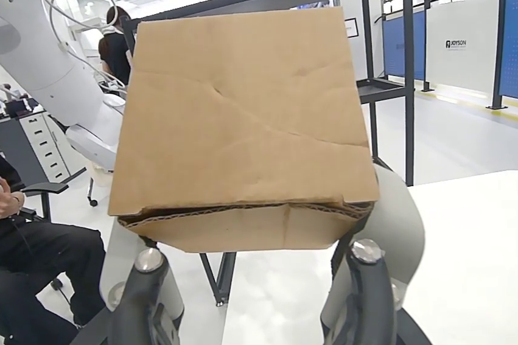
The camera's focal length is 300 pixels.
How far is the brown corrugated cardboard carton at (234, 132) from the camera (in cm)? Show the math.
Actual size ≈ 7.7 cm
Edge pixels: (119, 137), (365, 127)
Size in the image = √((365 - 119)² + (137 - 127)²) = 246 px
Depth = focal length × actual size / size in the image = 300 × 7.7 / 246 = 9.4 cm
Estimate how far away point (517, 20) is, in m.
2.22
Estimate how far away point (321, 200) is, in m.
0.08
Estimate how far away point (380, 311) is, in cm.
7.1
